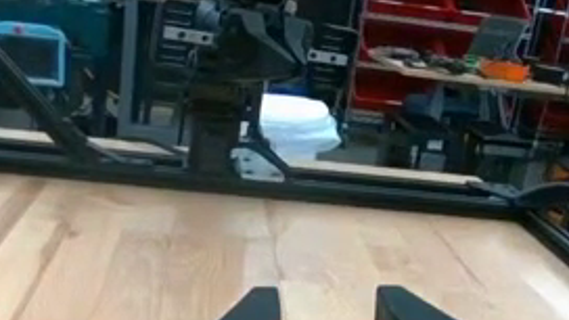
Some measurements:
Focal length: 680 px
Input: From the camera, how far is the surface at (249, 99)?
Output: Estimated at 74.8 centimetres.
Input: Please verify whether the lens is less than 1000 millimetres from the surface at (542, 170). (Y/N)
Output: N
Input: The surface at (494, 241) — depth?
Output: Estimated at 72.5 centimetres.
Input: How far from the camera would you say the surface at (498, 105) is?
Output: Close to 334.9 centimetres.
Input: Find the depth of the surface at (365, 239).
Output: 67.9 centimetres from the camera.
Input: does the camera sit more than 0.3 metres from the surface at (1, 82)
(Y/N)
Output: Y
